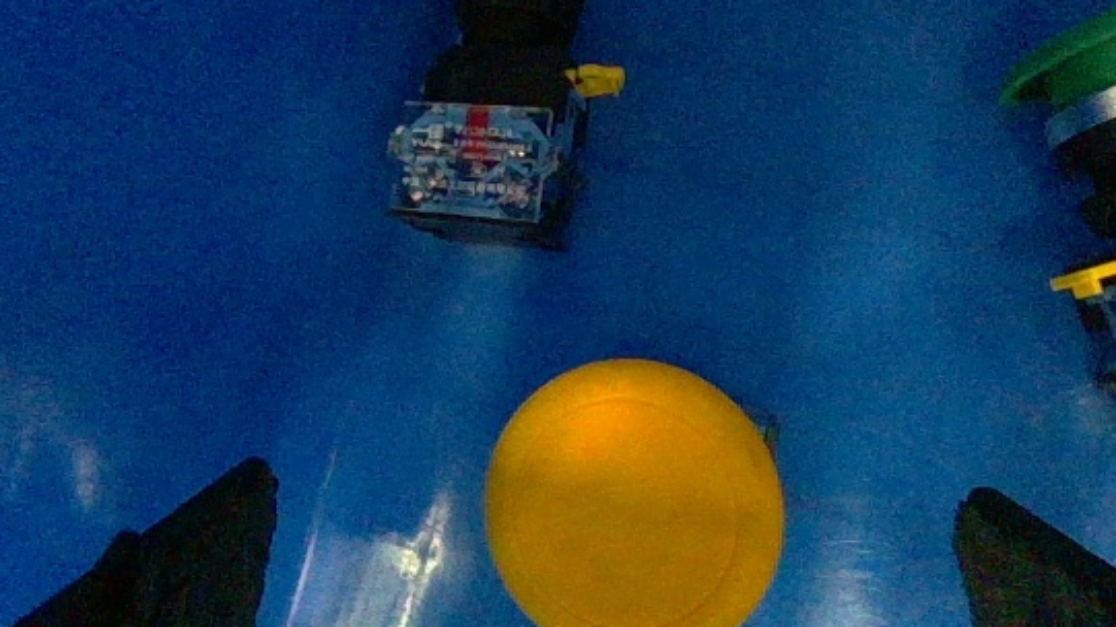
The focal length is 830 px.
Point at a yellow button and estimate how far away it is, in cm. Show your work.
Pixel: (634, 504)
Edges: (487, 511), (782, 511)
Apparent span = 782 − 487 = 295 px
Physical span ≈ 4.1 cm
Depth = focal length × physical span / apparent span = 830 × 4.1 / 295 = 11.5 cm
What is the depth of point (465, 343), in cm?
18.5
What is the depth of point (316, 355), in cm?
19.4
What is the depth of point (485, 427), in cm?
18.1
